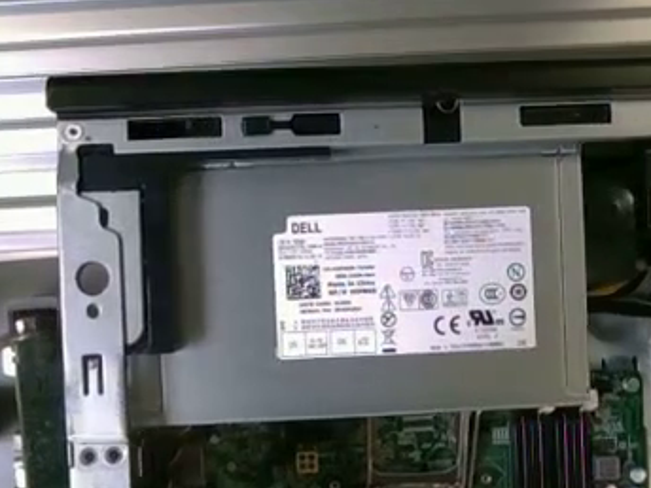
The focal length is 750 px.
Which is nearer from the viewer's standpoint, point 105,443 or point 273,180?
point 105,443

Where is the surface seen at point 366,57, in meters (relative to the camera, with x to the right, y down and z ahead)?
(0.020, -0.093, 0.388)

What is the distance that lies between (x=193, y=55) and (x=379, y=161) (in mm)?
186

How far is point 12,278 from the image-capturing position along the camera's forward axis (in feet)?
1.181

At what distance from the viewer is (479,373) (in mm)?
227

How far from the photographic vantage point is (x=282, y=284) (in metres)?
0.222

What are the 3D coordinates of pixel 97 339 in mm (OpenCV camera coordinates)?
(-63, 26, 201)

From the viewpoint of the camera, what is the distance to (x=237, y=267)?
221mm

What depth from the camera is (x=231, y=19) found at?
383mm

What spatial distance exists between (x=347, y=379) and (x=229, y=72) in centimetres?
9.5

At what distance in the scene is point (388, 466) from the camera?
364 mm

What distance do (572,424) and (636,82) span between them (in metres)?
0.198

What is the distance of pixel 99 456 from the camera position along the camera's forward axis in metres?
0.198

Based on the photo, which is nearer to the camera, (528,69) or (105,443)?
(105,443)

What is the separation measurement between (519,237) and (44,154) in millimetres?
246

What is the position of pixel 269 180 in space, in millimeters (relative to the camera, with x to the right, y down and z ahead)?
(-17, -19, 224)

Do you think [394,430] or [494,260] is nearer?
[494,260]

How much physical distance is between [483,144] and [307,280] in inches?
2.53

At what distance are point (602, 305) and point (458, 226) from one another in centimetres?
18.3

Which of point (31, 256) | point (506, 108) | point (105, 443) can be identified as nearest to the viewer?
point (105, 443)

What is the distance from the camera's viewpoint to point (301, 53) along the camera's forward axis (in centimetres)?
38.5

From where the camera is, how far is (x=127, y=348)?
20.4 cm

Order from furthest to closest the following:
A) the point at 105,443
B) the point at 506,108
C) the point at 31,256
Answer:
the point at 31,256 > the point at 506,108 > the point at 105,443
